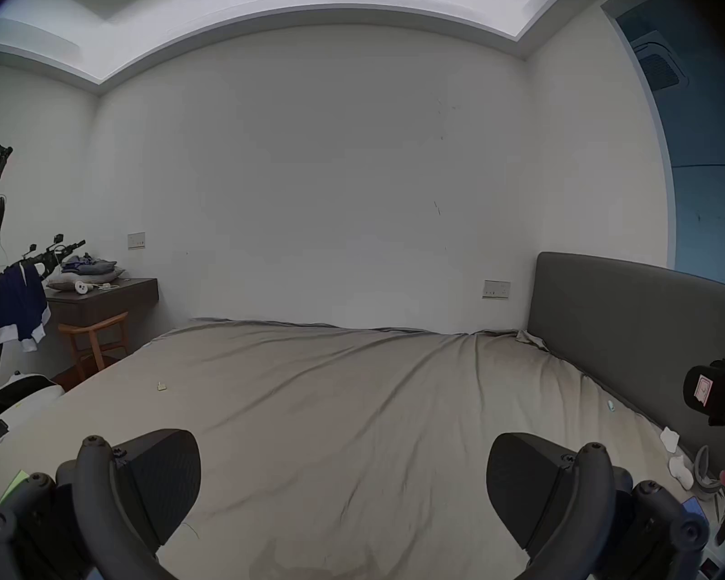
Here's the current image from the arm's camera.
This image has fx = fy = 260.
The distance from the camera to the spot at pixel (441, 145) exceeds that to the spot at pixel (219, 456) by 0.8 m.
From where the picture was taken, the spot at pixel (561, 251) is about 1.3 m away.
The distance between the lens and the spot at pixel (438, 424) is 0.6 m.
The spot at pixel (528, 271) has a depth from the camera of 1.3 m.
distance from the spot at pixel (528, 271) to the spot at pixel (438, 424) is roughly 1.1 m
